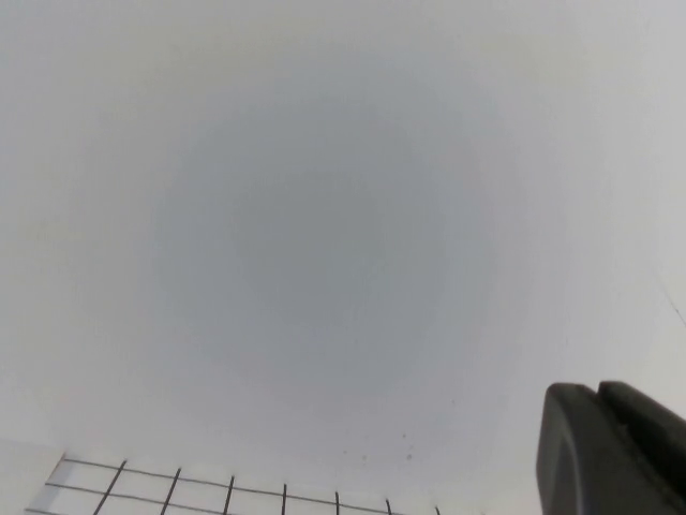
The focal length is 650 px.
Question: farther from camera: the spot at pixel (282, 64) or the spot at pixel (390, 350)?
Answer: The spot at pixel (390, 350)

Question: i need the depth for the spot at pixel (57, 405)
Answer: 0.579 metres

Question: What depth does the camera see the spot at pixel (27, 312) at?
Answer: 0.548 metres

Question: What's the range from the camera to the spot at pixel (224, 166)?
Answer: 0.514 metres

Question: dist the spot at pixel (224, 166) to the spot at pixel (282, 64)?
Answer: 0.091 metres

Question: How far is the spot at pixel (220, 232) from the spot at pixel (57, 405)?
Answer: 0.220 metres

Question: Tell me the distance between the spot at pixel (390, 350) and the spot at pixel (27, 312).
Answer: 0.310 metres

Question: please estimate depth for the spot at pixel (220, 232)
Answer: 0.531 metres

